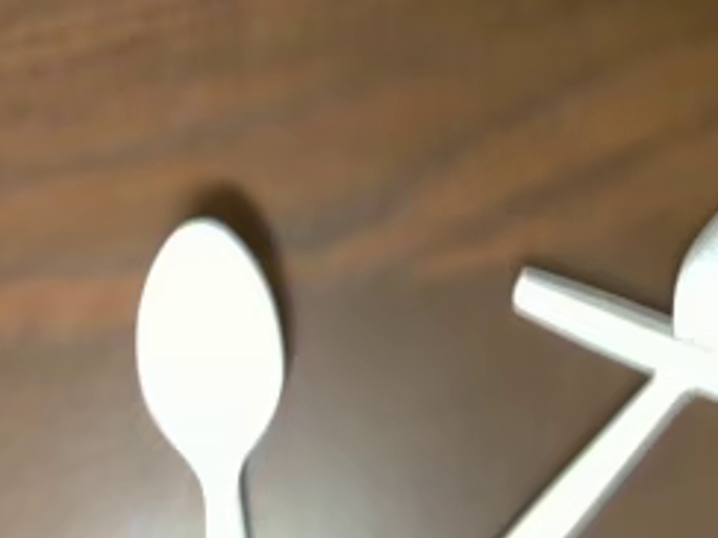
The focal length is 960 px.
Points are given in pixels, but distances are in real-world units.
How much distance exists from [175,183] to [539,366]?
111mm

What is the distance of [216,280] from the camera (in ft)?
0.848

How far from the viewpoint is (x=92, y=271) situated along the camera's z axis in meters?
0.266

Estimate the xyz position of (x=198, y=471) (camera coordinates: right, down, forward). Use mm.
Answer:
(-44, 56, 267)

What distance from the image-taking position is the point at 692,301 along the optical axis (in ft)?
0.832

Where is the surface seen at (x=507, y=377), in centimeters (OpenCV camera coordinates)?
(4.1, 3.0, 26.0)

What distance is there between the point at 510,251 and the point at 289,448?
8.2cm

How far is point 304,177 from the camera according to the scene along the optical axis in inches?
10.25

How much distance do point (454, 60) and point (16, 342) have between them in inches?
5.65

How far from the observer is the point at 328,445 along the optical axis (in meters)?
0.266

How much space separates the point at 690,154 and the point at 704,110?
0.48 inches

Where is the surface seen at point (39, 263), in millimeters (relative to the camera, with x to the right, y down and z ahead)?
(-88, -2, 267)

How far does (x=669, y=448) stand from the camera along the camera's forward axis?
0.849ft

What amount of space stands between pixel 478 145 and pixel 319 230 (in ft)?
0.160

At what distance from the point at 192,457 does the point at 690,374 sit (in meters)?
0.138

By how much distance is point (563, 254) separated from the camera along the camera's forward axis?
257 mm

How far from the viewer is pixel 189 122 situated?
26.1cm

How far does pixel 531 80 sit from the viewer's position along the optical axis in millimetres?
254
